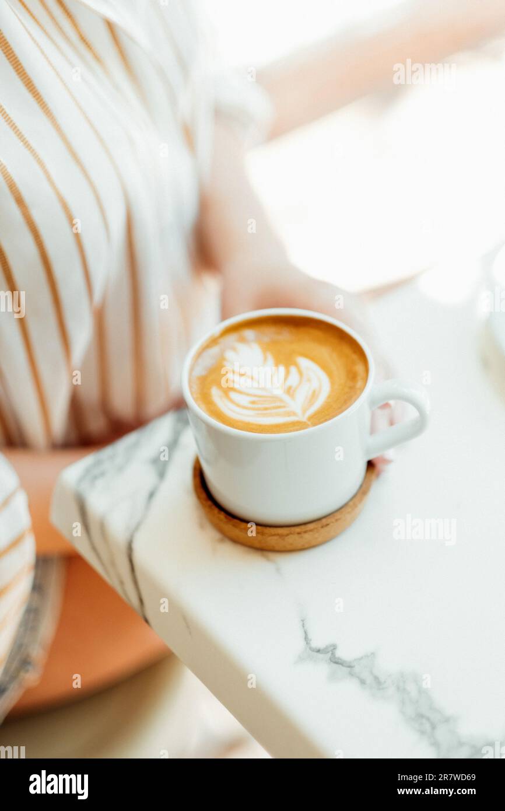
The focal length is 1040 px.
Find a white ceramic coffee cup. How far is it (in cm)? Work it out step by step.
Location: (297, 454)
Edge pixels: (204, 474), (428, 411)
Span in pixels = √((428 - 204)² + (474 - 411)²) = 233 px
True span ≈ 11.1 cm
Depth = focal length × true span / span in pixels = 1040 × 11.1 / 233 = 49.5 cm
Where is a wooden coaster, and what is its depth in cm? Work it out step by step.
Location: (280, 532)
Edge pixels: (206, 515), (353, 520)
Span in pixels = √((353 - 206)² + (520 - 515)²) = 147 px
True span ≈ 7.3 cm
Depth = focal length × true span / span in pixels = 1040 × 7.3 / 147 = 51.6 cm
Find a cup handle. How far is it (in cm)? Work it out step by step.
Location: (402, 427)
Edge pixels: (373, 458), (411, 383)
Span in pixels = √((411 - 373)² + (458 - 383)²) = 84 px
True span ≈ 4.1 cm
Depth = focal length × true span / span in pixels = 1040 × 4.1 / 84 = 50.8 cm
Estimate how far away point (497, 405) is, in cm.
57.6
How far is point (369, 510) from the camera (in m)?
0.534
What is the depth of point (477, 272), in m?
0.650
